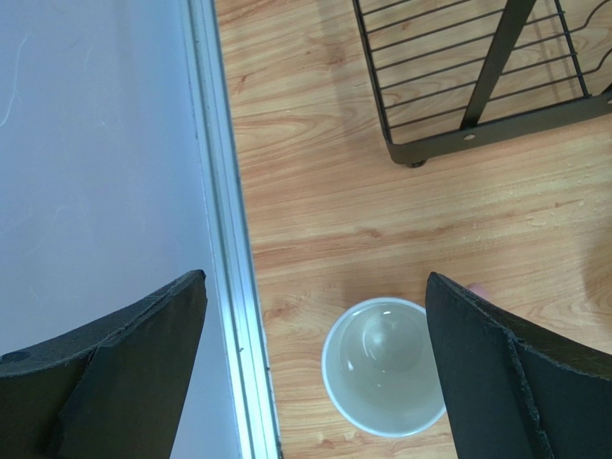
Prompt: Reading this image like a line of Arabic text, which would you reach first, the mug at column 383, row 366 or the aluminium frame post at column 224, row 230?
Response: The mug.

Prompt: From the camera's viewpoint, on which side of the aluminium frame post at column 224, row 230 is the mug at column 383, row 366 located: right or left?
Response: Right.

